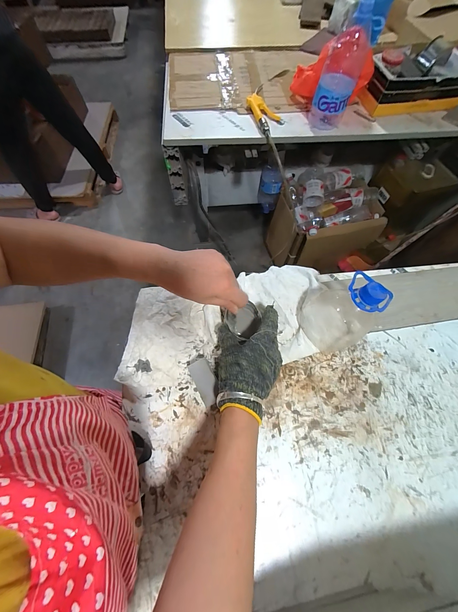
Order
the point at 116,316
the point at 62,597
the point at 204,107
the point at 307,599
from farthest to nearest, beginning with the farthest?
the point at 116,316, the point at 204,107, the point at 307,599, the point at 62,597

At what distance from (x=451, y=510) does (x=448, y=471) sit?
46 mm

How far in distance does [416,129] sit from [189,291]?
956 millimetres

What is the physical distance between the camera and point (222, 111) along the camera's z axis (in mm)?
778

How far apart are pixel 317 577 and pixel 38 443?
1.213 feet

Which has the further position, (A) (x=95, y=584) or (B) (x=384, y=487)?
(B) (x=384, y=487)

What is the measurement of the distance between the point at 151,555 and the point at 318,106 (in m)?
1.057

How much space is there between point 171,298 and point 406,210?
129.0 centimetres

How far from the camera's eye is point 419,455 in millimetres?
361

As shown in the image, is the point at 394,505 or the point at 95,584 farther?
the point at 394,505

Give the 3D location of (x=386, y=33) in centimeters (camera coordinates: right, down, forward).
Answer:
(64.9, -113.0, 95.1)

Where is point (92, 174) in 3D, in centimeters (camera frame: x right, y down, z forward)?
(-110.9, -107.3, 187.0)

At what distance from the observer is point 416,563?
1.031ft

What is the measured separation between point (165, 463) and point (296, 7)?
1899 mm

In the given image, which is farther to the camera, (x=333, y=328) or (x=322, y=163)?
(x=322, y=163)

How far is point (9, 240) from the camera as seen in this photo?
0.249m

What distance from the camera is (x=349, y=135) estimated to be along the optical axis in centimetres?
74.0

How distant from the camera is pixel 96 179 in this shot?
192.8 centimetres

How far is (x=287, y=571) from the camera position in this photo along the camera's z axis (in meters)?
0.310

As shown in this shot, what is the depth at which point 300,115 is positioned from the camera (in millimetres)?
770

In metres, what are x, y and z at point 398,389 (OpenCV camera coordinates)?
(0.279, 0.137, 0.397)

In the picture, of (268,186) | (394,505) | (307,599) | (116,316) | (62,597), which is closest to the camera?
(62,597)

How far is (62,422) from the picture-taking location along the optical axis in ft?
0.623
